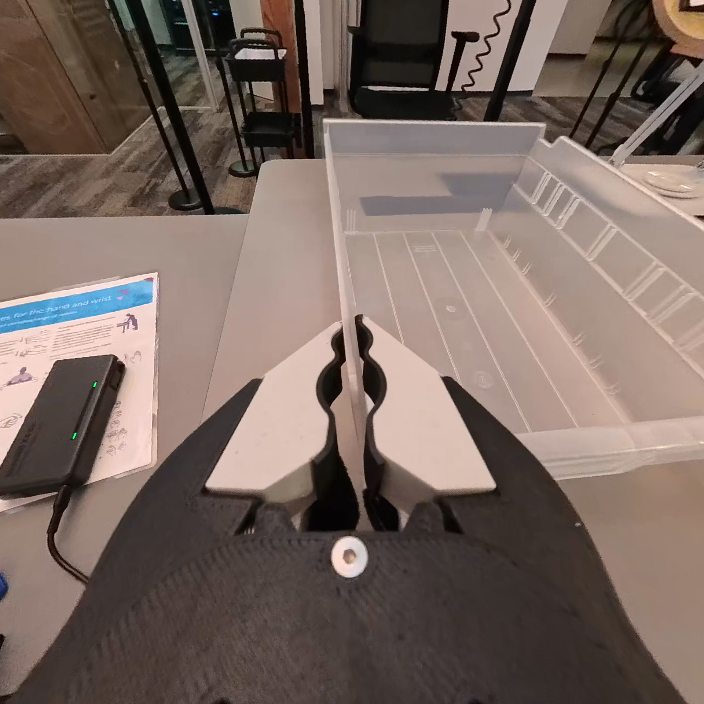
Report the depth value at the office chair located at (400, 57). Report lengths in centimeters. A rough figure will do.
It's roughly 163 cm from the lens.

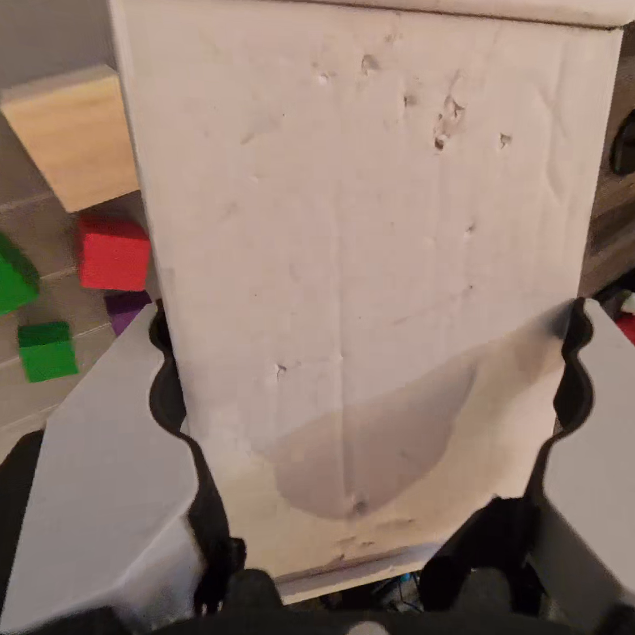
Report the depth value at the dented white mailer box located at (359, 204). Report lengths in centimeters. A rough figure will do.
It's roughly 10 cm from the lens.

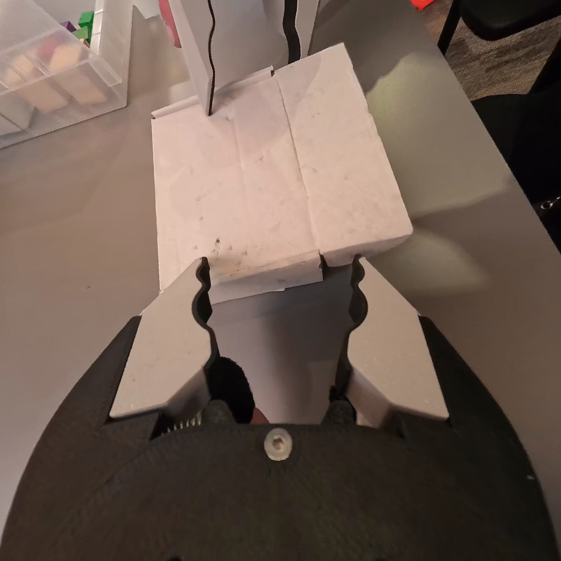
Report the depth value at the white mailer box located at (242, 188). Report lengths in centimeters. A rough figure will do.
It's roughly 16 cm from the lens.

